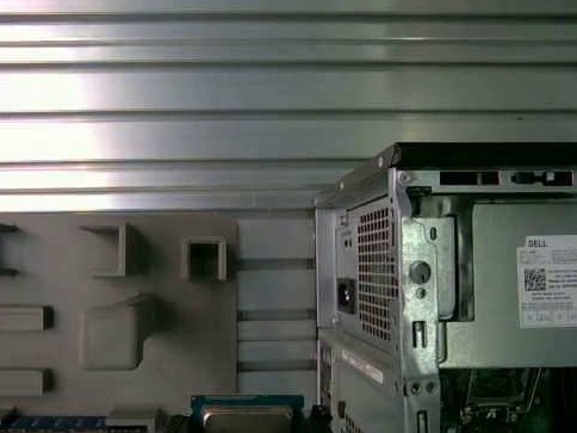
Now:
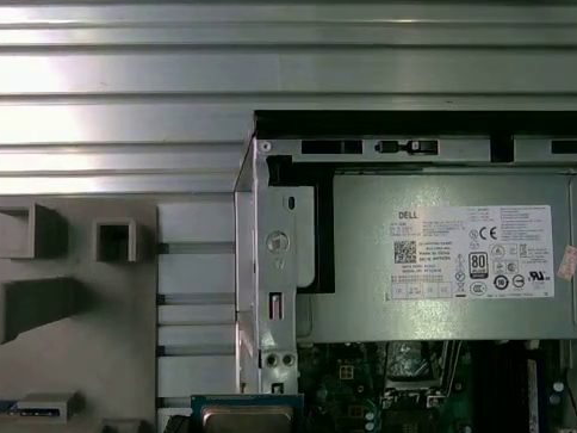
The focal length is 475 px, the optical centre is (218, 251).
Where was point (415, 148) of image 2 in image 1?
[550, 179]
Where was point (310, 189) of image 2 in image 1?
[450, 219]
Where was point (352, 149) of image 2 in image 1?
[488, 180]
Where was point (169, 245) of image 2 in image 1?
[247, 261]
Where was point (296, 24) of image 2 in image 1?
[372, 42]
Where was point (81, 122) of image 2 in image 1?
[160, 139]
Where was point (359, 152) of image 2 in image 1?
[496, 183]
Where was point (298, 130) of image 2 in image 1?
[437, 161]
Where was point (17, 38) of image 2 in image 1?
[95, 55]
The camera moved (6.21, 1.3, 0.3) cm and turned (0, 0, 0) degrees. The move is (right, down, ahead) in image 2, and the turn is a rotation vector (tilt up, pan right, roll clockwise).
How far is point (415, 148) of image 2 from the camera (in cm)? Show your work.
Same point in image 1: (550, 179)
Lens distortion: small
Corrected for the turn = (550, 179) rotated by (0, 0, 0) degrees = (550, 179)
Parallax in x = 550 − 415 = 135 px
Pixels from centre = 550 − 218 = 332 px
Depth = (focal length × move right − pixels from centre × move ahead) / parallax = (475 × 6.21 − 332 × 0.3) / 135 = (2949.75 − 99.6) / 135 = 2850.15 / 135 = 21.1 cm
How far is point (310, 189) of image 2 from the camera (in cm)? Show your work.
Same point in image 1: (450, 219)
Lens distortion: small
Corrected for the turn = (450, 219) rotated by (0, 0, 0) degrees = (450, 219)
Parallax in x = 450 − 310 = 140 px
Pixels from centre = 450 − 218 = 232 px
Depth = (focal length × move right − pixels from centre × move ahead) / parallax = (475 × 6.21 − 232 × 0.3) / 140 = (2949.75 − 69.6) / 140 = 2880.15 / 140 = 20.6 cm
